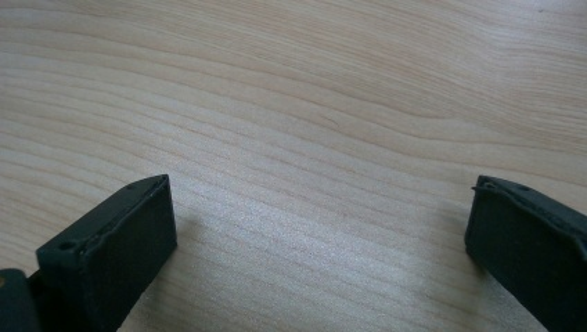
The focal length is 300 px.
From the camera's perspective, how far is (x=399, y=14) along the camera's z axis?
0.14m

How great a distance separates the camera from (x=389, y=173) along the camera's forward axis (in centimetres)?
10.7

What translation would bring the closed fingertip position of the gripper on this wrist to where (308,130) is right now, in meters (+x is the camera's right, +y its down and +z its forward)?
(-0.003, -0.022, 0.003)

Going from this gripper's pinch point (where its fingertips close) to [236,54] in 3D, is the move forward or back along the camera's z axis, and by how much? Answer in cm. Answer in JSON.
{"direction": "forward", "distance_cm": 2.1}

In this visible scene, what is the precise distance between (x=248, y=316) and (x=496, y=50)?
149 mm

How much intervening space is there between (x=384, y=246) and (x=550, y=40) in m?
0.13

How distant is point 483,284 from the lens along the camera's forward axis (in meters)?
0.09

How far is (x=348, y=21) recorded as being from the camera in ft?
0.47

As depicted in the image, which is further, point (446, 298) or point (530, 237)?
point (446, 298)

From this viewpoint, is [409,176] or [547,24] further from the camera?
[547,24]

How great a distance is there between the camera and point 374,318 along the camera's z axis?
0.284 feet

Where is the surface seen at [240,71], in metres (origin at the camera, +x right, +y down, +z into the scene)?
(-0.022, -0.041, 0.129)

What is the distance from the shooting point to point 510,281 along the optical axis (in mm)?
71

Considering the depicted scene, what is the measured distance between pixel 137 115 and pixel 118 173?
0.083 feet

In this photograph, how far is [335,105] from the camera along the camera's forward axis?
0.12m

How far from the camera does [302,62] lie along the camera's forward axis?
13.1 centimetres

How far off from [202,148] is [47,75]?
8.0 cm

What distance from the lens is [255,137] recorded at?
4.49 inches

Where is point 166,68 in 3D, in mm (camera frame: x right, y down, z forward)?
(-54, -43, 130)

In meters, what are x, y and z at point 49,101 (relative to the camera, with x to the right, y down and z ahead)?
(-0.099, -0.027, 0.122)

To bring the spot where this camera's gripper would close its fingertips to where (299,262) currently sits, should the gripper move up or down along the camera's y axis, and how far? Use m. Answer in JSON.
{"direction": "down", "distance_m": 0.022}

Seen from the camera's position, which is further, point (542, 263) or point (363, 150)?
point (363, 150)

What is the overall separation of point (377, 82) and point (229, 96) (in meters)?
0.06

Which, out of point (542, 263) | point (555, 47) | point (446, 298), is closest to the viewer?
point (542, 263)

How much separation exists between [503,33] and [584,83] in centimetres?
3.9

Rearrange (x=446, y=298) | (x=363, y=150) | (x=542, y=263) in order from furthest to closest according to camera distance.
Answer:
1. (x=363, y=150)
2. (x=446, y=298)
3. (x=542, y=263)

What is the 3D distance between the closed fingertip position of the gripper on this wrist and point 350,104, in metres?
0.04
